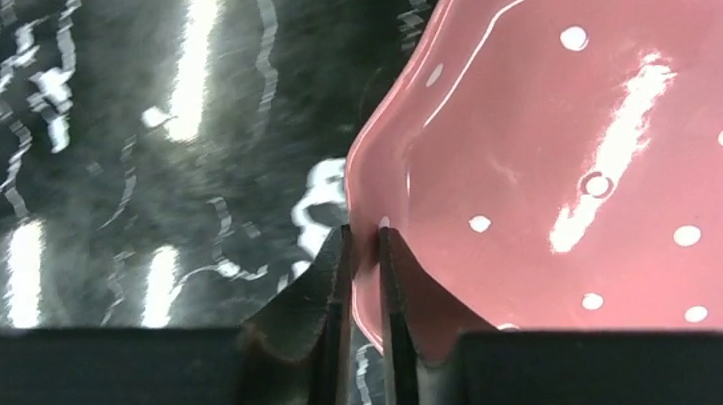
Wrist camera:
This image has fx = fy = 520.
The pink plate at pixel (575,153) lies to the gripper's right.
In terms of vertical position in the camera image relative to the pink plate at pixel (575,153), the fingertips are further down.
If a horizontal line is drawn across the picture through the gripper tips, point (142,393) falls below it.
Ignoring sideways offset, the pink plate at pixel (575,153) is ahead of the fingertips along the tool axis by 21 millimeters.
